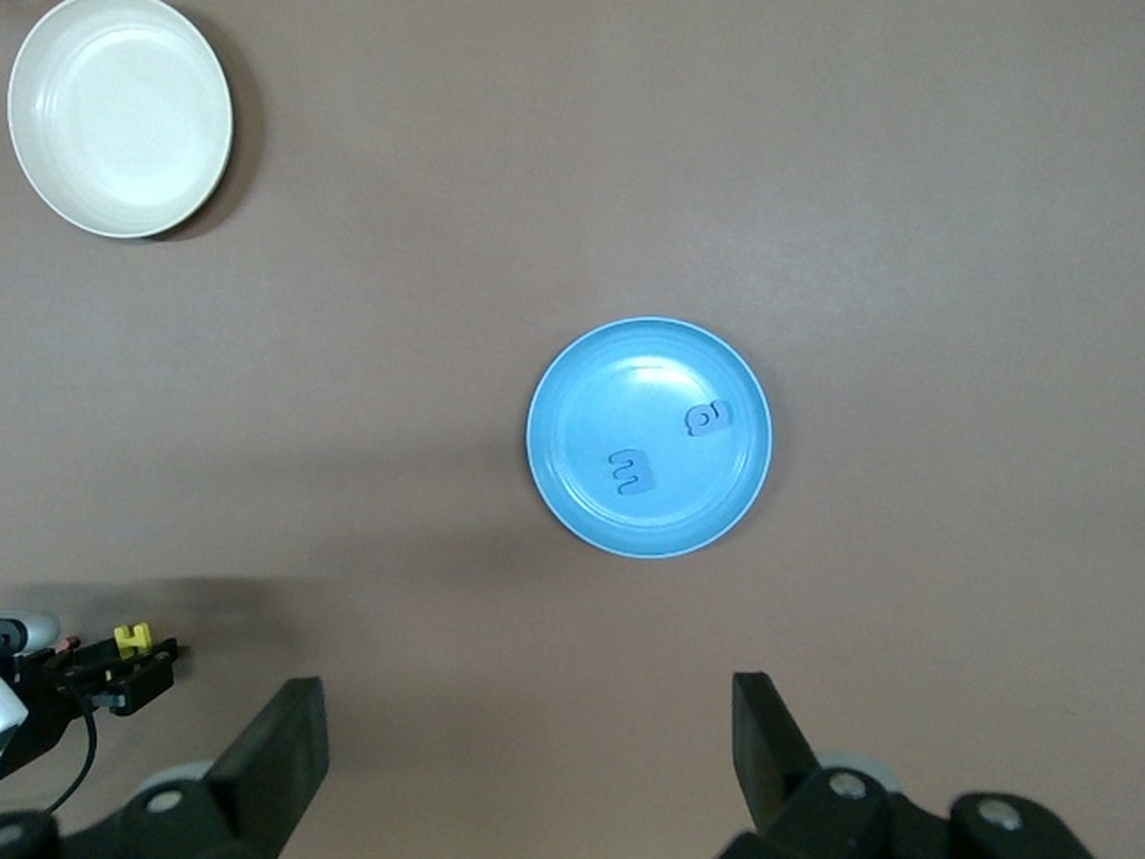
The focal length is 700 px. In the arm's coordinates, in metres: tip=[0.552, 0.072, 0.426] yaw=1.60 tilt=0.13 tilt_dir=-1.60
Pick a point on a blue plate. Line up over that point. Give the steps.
Blue plate: pixel (648, 437)
Where the gripper would land: (623, 448)
Error right in the image ~ 0.021 m
Error up in the image ~ 0.009 m
Image right, in the arm's axes = (cos(yaw), sin(yaw)) = (cos(1.60), sin(1.60)) = (-0.029, 1.000)
Image up, in the arm's axes = (-sin(yaw), cos(yaw)) = (-1.000, -0.029)
Move = error right * image right + error up * image up = 0.021 * (-0.029, 1.000) + 0.009 * (-1.000, -0.029) = (-0.010, 0.021) m
Target = tip + move = (0.552, 0.072) + (-0.010, 0.021) = (0.542, 0.093) m
Length of the move = sqrt((-0.010)**2 + 0.021**2) = 0.023 m
Lined up before moving (within 0.02 m)? 0.023 >= 0.02, so no
